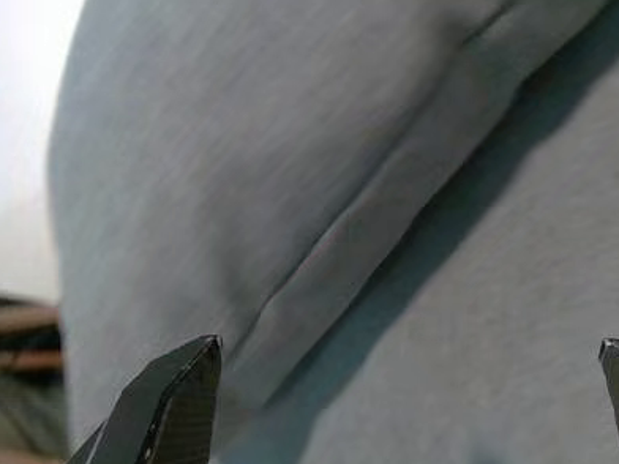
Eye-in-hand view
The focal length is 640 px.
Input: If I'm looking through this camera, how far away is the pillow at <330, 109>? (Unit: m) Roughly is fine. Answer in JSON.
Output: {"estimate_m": 0.17}
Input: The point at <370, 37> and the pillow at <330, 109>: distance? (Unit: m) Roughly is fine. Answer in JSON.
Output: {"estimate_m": 0.02}
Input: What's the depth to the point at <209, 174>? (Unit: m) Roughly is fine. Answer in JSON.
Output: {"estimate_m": 0.18}
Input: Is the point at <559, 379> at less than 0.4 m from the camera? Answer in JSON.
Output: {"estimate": true}
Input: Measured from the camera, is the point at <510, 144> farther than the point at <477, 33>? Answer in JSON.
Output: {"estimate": true}
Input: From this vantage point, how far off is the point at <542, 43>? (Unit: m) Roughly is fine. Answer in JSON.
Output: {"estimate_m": 0.20}
